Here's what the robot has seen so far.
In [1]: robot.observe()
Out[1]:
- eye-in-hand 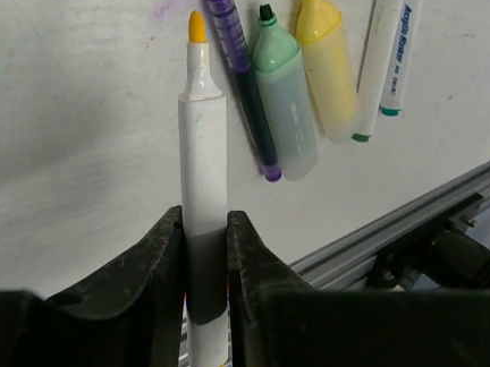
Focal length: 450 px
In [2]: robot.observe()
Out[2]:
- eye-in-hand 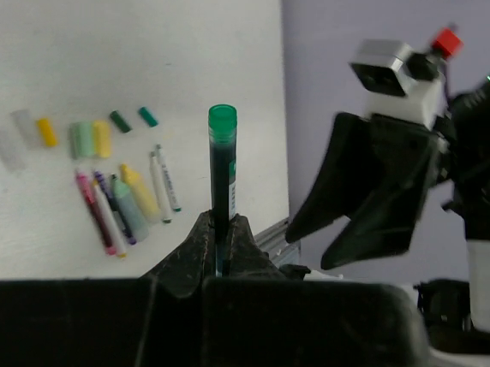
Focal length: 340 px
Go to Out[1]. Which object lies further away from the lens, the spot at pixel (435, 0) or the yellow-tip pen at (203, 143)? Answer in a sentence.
Between the spot at pixel (435, 0) and the yellow-tip pen at (203, 143), the greater distance from the camera belongs to the spot at pixel (435, 0).
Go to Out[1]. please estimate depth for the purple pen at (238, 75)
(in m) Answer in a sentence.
Looking through the camera, the purple pen at (238, 75) is about 0.185 metres away.
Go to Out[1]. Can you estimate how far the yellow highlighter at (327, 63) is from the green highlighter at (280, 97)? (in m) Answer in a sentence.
The estimated distance from the yellow highlighter at (327, 63) to the green highlighter at (280, 97) is 0.029 metres.
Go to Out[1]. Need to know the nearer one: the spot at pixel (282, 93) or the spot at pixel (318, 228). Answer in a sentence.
Looking at the spot at pixel (282, 93) and the spot at pixel (318, 228), what sits nearer the lens is the spot at pixel (282, 93).
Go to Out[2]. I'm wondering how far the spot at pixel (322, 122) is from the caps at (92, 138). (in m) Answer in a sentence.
The distance of the caps at (92, 138) from the spot at pixel (322, 122) is about 0.619 metres.
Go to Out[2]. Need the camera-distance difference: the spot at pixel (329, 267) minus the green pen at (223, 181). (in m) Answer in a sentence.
The depth gap between the green pen at (223, 181) and the farther spot at pixel (329, 267) is 0.138 metres.
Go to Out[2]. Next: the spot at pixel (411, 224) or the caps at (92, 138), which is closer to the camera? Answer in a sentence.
Of the caps at (92, 138) and the spot at pixel (411, 224), the one nearer the lens is the spot at pixel (411, 224).
